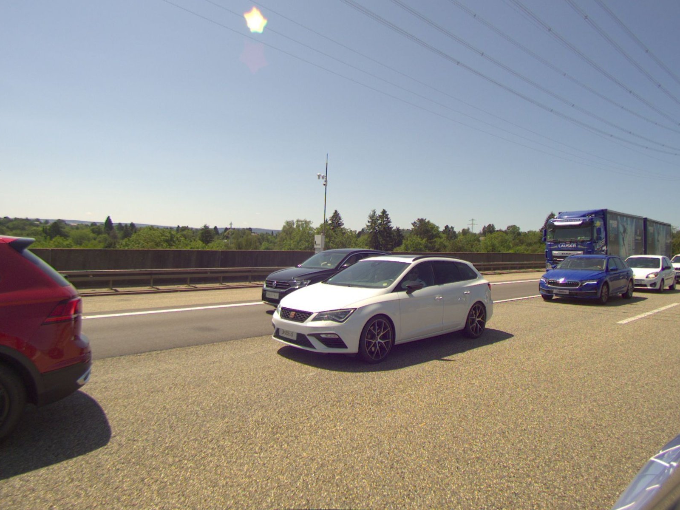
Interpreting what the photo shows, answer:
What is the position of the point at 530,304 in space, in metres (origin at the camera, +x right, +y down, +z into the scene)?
(5.35, 1.35, 12.14)

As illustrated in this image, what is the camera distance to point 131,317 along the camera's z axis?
29.4 feet

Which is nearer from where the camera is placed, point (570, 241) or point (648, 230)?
point (570, 241)

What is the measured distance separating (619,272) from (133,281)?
16.4 metres

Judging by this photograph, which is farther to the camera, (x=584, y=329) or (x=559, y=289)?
(x=559, y=289)

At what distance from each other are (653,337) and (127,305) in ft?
37.9

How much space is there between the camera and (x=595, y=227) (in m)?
22.7

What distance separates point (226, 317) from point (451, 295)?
489 centimetres

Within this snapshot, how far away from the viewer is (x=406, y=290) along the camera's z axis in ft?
20.5

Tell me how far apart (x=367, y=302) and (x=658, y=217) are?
1340 inches

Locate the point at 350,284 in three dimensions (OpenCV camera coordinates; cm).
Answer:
(15, 43, 643)

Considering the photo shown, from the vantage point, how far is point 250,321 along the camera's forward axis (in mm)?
8777

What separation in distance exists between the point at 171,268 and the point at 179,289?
69.8 inches

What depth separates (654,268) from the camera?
1720 cm

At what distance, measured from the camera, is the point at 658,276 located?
16.9m

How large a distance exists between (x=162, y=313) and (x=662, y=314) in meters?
12.0

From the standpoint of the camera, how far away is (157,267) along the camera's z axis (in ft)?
51.5

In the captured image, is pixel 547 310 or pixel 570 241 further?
pixel 570 241

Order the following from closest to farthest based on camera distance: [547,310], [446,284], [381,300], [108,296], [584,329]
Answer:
[381,300] → [446,284] → [584,329] → [547,310] → [108,296]

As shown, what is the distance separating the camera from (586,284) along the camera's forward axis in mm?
12580

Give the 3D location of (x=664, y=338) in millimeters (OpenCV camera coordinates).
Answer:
(5658, 1411, 7597)

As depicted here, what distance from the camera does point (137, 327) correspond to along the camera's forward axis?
7.88 meters

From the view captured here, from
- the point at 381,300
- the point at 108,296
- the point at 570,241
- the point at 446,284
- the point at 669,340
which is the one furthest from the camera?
the point at 570,241
